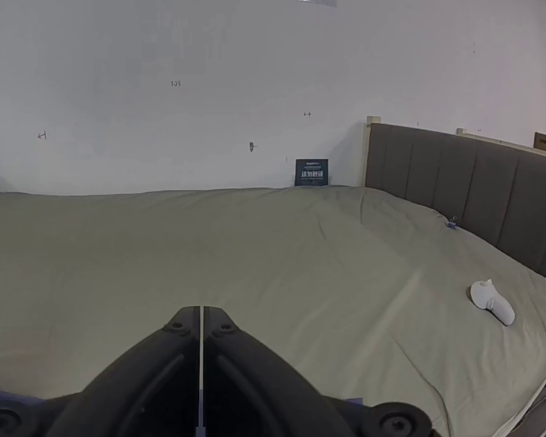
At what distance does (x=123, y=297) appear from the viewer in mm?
461

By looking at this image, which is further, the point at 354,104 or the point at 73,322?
the point at 354,104

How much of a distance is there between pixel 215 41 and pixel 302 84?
0.443 metres

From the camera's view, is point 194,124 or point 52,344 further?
point 194,124

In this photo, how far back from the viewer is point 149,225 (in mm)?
768

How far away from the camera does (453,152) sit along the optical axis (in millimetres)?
839

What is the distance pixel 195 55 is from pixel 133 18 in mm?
332

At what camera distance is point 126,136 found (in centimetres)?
105.8

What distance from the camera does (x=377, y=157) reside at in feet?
4.169

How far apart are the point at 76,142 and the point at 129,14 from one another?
2.043ft

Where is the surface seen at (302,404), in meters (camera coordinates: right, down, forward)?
(0.009, 0.044, 0.059)

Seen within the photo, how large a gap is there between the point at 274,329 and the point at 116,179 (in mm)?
1016

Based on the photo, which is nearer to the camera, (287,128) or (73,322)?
(73,322)

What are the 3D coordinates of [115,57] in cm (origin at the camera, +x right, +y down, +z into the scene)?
(-63.9, -67.8, 92.3)

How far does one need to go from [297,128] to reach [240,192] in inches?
16.66

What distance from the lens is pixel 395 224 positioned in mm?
883

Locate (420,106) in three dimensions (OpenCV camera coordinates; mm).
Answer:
(902, -611, 1468)

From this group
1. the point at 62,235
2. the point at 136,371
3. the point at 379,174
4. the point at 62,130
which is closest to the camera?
the point at 136,371

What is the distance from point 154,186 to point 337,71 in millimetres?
1033

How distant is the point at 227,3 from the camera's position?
3.241 ft

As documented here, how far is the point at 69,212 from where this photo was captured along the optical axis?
2.588 ft

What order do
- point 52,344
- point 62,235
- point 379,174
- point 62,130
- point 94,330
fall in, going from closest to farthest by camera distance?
point 52,344
point 94,330
point 62,235
point 62,130
point 379,174

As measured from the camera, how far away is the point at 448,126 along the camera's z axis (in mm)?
1586
